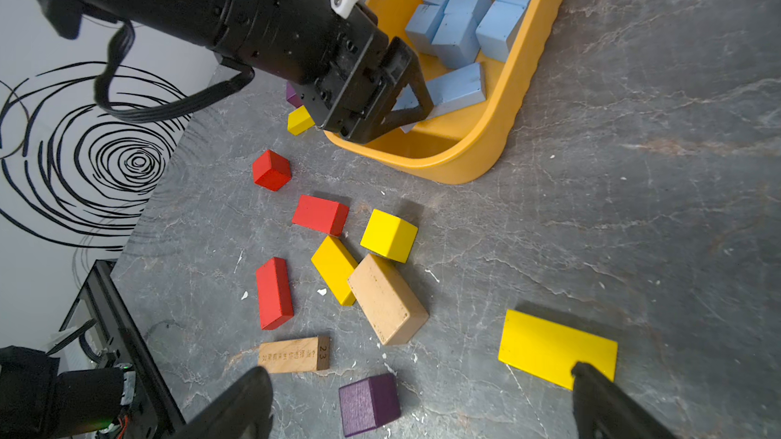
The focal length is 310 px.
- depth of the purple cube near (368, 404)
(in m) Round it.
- Around 0.21 m.
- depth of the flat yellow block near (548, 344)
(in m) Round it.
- Around 0.18 m.
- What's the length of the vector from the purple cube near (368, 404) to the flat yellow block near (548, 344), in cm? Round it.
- Roughly 12 cm in a straight line.
